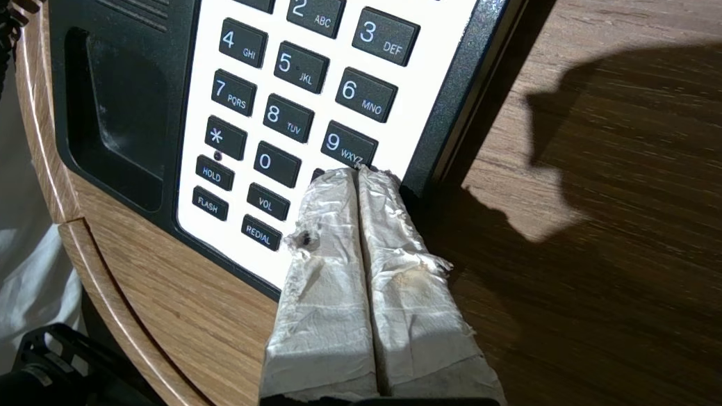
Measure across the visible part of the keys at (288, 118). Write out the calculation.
True size: about 1.5 cm
Edges: (266, 108), (310, 128)
Apparent size = sqrt((310 - 266)^2 + (128 - 108)^2) = 48 px
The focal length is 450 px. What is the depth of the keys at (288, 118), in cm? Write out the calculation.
Depth = focal length * true size / apparent size = 450 * 1.5 / 48 = 14.1 cm
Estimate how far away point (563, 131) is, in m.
0.13
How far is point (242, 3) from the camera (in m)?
0.12
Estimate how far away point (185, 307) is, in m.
0.21
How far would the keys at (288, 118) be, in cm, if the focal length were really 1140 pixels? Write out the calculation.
Depth = focal length * true size / apparent size = 1140 * 1.5 / 48 = 35.6 cm
